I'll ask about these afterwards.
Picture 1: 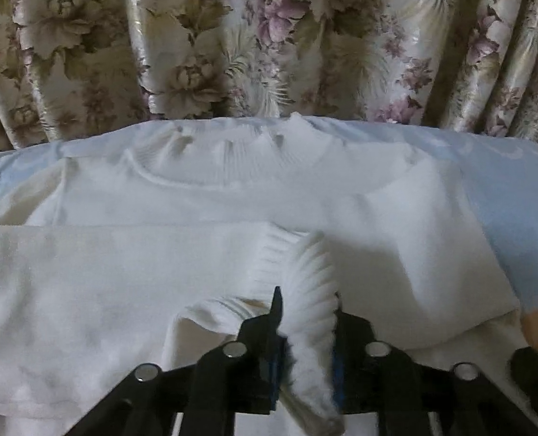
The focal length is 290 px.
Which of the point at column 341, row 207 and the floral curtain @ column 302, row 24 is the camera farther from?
floral curtain @ column 302, row 24
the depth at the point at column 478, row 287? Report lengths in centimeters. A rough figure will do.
15
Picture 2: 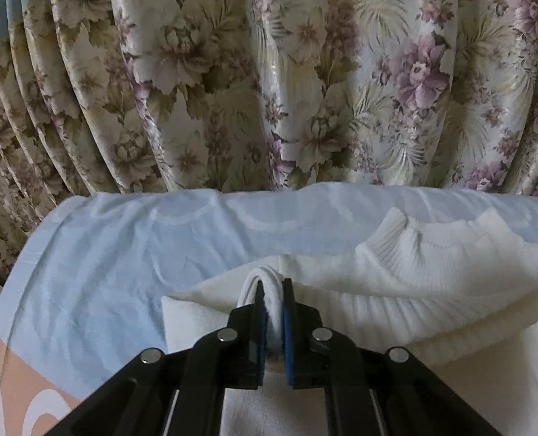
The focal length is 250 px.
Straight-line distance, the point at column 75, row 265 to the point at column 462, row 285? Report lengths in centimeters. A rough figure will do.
36
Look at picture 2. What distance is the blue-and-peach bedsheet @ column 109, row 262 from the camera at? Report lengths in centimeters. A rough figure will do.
20
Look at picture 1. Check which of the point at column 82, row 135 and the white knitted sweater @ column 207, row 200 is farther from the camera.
point at column 82, row 135
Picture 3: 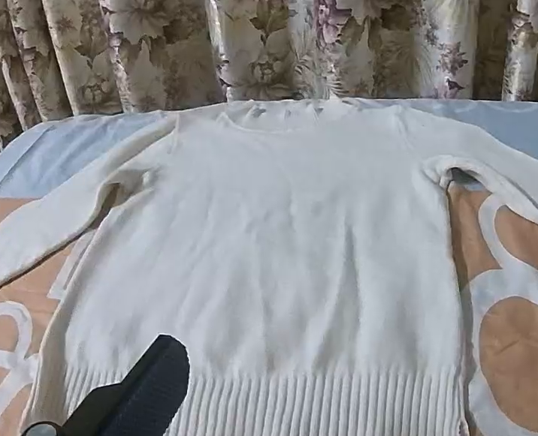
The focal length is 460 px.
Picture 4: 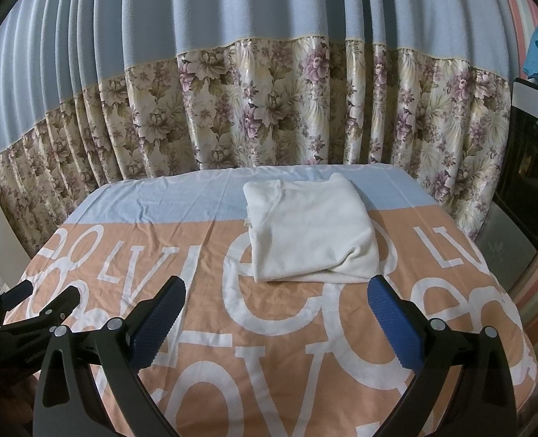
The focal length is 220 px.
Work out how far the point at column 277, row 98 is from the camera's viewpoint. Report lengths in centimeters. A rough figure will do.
70
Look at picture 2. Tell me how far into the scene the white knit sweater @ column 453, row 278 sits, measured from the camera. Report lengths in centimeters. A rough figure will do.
15
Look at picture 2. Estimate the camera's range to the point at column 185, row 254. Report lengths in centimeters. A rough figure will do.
21
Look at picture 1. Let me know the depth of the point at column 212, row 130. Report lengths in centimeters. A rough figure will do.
28
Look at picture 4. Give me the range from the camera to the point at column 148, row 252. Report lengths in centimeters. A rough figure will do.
37
